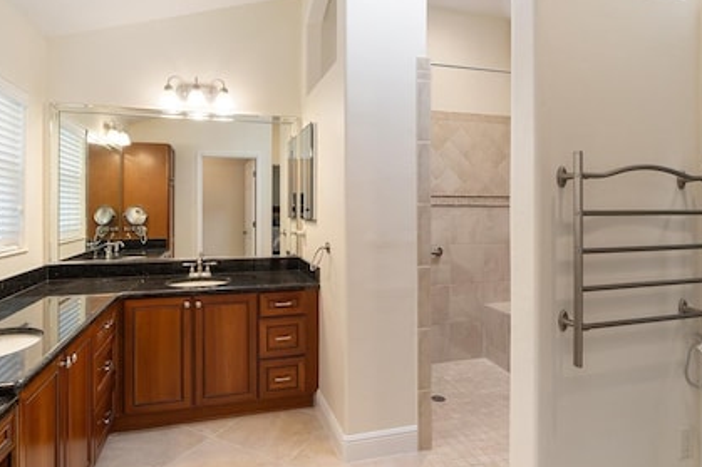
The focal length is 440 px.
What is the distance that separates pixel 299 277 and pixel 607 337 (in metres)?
2.00

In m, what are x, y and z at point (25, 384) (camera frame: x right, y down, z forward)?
(-1.01, 0.47, 1.35)

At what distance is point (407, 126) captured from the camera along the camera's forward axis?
2392mm

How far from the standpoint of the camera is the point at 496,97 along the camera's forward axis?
3.96 meters

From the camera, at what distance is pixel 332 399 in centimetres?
267

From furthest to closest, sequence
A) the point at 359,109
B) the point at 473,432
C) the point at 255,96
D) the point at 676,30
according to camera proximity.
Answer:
the point at 255,96, the point at 473,432, the point at 359,109, the point at 676,30

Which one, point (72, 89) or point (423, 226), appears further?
point (72, 89)

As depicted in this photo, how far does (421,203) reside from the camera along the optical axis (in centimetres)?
244

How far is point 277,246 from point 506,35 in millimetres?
2820

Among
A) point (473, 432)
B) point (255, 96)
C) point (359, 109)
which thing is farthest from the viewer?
point (255, 96)

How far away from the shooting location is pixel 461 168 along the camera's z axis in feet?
12.7

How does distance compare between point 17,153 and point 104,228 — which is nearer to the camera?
point 17,153

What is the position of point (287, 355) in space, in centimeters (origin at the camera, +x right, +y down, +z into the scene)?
(-43, 80, 293)

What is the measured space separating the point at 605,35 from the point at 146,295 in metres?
2.66

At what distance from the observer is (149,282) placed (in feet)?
10.0

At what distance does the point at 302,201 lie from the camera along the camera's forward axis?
3.30 metres

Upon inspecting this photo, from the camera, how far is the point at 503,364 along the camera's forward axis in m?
3.82

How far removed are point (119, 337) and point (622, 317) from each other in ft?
8.47

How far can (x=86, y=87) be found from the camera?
3024 millimetres

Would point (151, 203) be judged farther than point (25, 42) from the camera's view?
Yes

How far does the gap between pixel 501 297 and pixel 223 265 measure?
8.11 feet

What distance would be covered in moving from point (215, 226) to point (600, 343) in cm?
266

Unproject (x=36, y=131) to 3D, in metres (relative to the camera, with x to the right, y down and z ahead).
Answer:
(-2.12, -0.69, 2.84)
